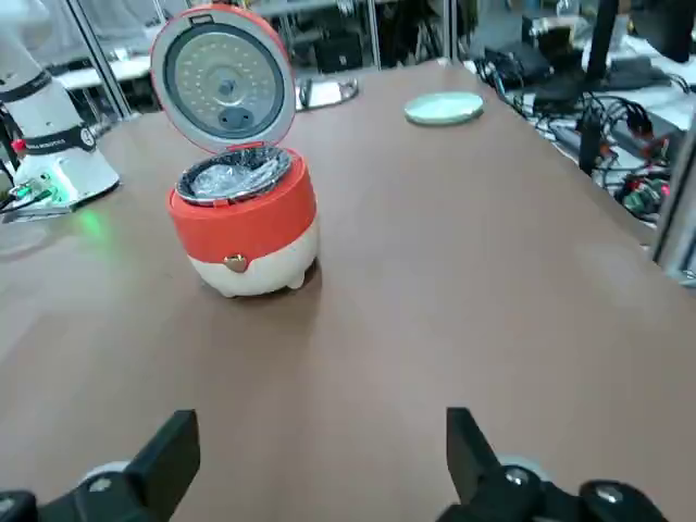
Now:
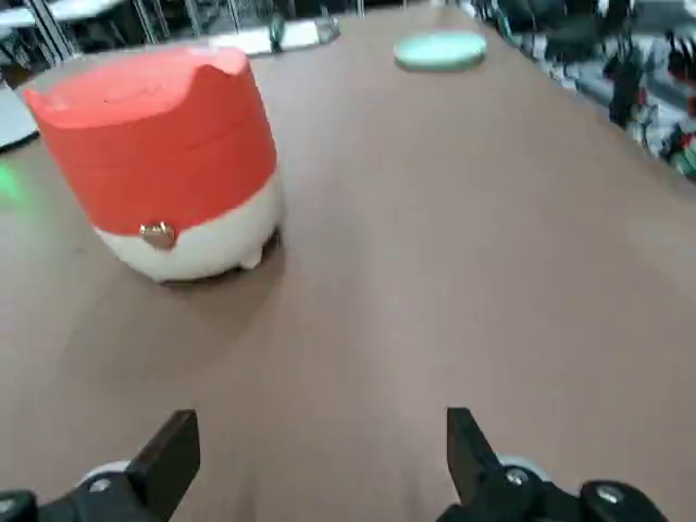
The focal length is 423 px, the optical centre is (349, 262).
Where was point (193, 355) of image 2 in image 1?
[259, 348]
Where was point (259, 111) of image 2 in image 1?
[305, 175]
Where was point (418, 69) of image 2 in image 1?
[425, 124]
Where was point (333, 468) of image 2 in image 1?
[361, 417]
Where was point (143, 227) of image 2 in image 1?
[226, 258]
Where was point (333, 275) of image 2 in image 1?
[358, 292]
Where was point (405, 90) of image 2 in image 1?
[414, 143]
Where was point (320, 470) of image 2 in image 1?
[352, 418]
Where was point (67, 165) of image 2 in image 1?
[179, 216]
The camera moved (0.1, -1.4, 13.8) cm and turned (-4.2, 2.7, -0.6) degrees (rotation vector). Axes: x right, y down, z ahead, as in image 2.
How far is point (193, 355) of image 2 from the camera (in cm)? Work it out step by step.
Match in image 1: (259, 348)
Lens distortion: small
With the camera's turn undone = (259, 348) rotated by (4.2, -2.7, 0.6) degrees = (238, 316)
Disparity in x = 238 - 193 = 45 px
Pixels from centre = 238 - 349 = -111 px
Depth = (focal length · move right - pixels from centre · move ahead) / disparity = (423 · 0.1 - (-111) · 13.8) / 45 = (42.3 - (-1531.8)) / 45 = 1574.1 / 45 = 35.0 cm
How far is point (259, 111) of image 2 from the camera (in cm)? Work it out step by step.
Match in image 1: (305, 175)
Lens distortion: small
With the camera's turn undone = (305, 175) rotated by (4.2, -2.7, 0.6) degrees = (285, 141)
Disparity in y = 141 - 111 = 30 px
Pixels from centre = 141 - 262 = -121 px
Depth = (focal length · move down - pixels from centre · move ahead) / disparity = (423 · (-1.4) - (-121) · 13.8) / 30 = (-592.2 - (-1669.8)) / 30 = 1077.6 / 30 = 35.9 cm
